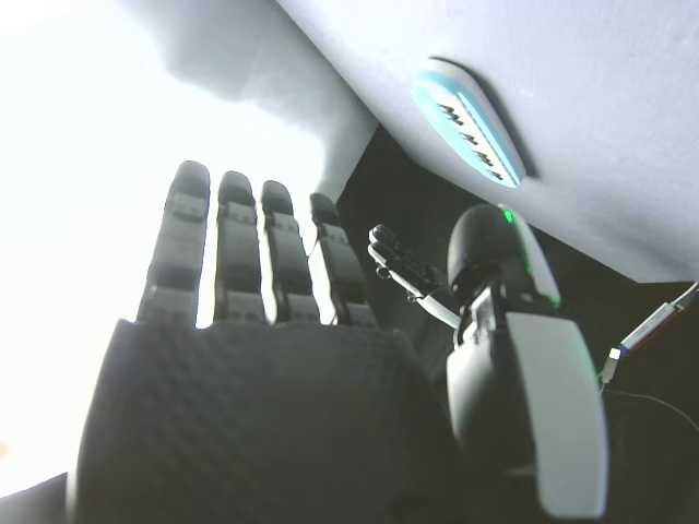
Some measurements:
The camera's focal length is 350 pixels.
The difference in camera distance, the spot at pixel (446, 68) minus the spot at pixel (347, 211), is -570mm.
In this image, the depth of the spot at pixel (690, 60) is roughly 165mm.
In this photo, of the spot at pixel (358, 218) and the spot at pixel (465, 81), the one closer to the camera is the spot at pixel (465, 81).
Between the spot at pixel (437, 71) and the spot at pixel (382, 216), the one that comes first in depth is the spot at pixel (437, 71).
